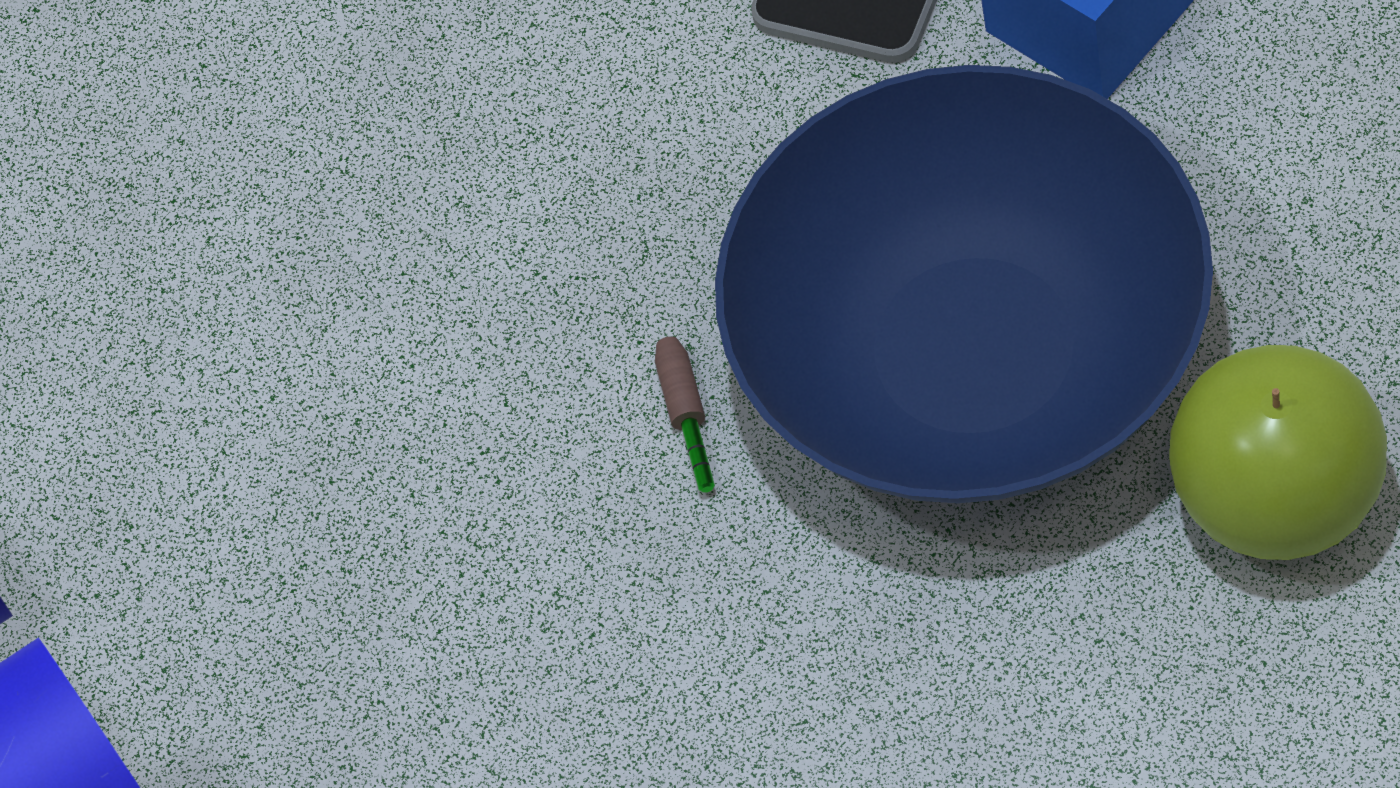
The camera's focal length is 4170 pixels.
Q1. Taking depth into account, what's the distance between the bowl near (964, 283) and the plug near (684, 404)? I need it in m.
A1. Approx. 0.12 m.

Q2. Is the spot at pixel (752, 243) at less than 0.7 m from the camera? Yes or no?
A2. No.

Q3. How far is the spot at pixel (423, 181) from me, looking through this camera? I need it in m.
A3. Approx. 1.62 m.

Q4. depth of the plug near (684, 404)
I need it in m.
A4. Approx. 1.54 m.

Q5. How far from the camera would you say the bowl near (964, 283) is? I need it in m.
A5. Approx. 1.56 m.

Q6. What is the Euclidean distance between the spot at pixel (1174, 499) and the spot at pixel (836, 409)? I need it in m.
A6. Approx. 0.13 m.

